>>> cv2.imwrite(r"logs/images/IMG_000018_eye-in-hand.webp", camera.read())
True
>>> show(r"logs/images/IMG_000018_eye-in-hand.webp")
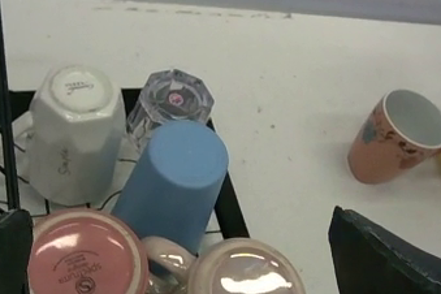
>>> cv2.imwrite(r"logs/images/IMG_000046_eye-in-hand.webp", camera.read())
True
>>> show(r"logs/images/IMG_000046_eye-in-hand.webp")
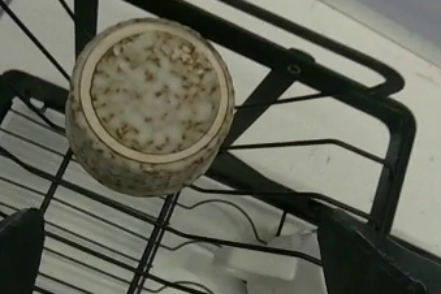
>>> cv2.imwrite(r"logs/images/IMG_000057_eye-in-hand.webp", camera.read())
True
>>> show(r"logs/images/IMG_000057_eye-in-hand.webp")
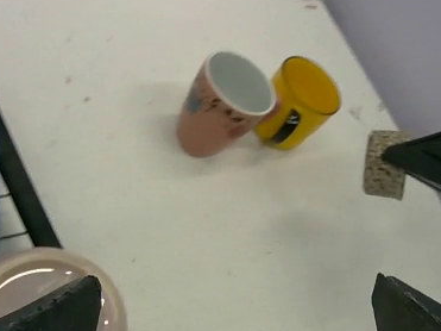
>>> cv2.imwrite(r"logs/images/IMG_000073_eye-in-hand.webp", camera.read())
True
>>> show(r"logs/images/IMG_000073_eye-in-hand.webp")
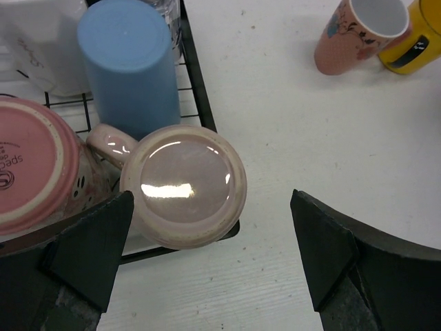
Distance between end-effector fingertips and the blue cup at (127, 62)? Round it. 11 centimetres
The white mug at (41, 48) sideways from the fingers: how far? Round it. 14 centimetres to the left
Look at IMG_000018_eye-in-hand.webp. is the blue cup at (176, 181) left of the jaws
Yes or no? yes
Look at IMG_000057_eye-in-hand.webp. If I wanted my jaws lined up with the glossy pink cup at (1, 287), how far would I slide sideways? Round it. 12 centimetres to the left
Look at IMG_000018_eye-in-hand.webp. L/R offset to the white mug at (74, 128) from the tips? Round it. 9 centimetres to the left
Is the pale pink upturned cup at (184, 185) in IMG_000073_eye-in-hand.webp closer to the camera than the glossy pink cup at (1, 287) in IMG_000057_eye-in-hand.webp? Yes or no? yes
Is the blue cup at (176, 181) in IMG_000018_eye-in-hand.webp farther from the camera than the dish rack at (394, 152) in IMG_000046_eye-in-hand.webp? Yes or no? yes
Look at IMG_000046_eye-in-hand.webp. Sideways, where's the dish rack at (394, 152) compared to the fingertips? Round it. 9 centimetres to the right
